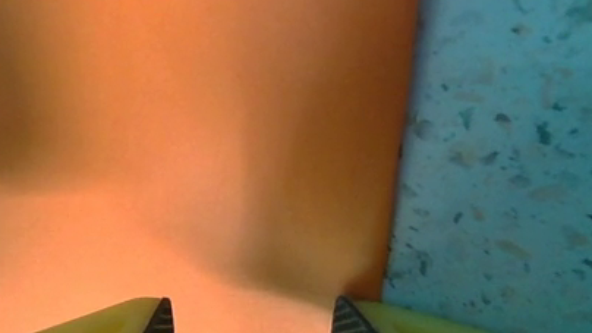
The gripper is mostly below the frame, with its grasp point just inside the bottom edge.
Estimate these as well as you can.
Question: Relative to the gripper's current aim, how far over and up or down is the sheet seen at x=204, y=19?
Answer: 0.3 in left, 1.8 in up

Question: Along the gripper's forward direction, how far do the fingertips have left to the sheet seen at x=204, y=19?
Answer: 0.8 in

